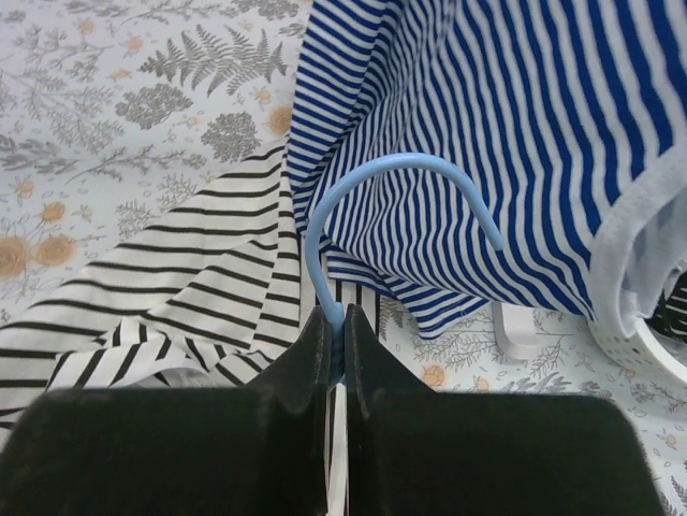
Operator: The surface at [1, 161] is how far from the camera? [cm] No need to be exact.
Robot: 40
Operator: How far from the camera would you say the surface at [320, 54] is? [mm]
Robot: 339
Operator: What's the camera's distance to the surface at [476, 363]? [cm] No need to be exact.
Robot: 37
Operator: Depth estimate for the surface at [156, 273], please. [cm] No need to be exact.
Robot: 37
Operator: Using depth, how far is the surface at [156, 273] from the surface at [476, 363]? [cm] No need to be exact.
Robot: 29
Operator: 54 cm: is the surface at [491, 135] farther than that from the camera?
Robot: Nope
